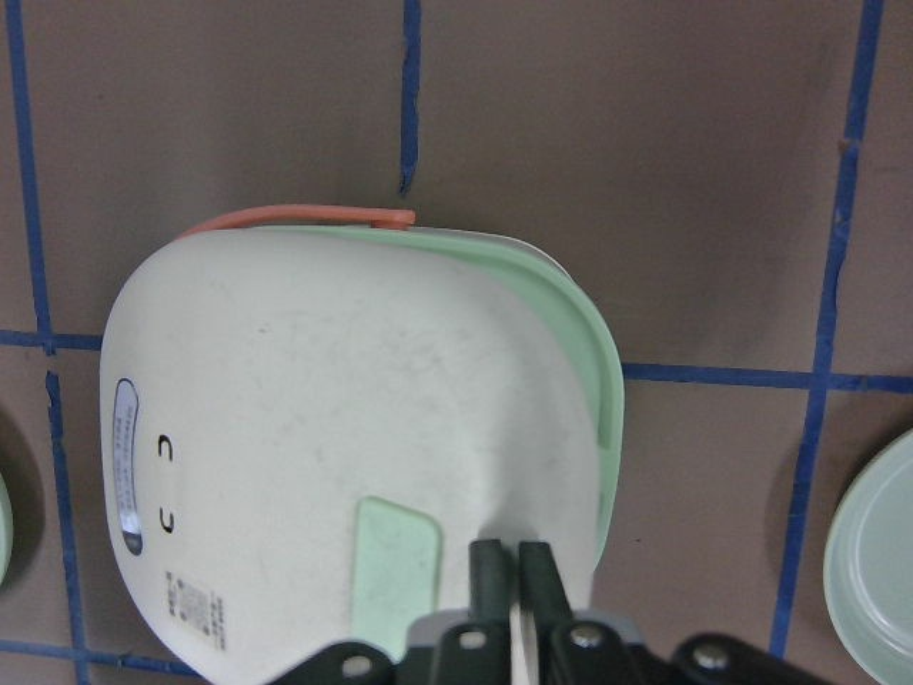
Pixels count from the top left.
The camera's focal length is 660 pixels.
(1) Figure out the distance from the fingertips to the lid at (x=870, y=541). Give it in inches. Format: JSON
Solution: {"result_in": 14.7}
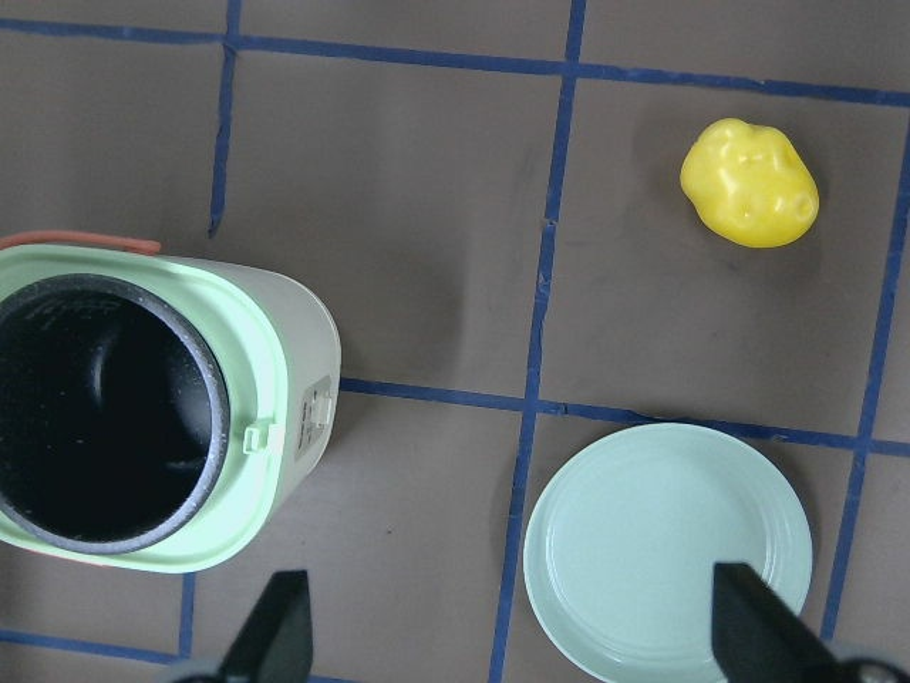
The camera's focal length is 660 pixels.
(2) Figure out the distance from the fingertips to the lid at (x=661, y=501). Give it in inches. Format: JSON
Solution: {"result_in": 13.9}
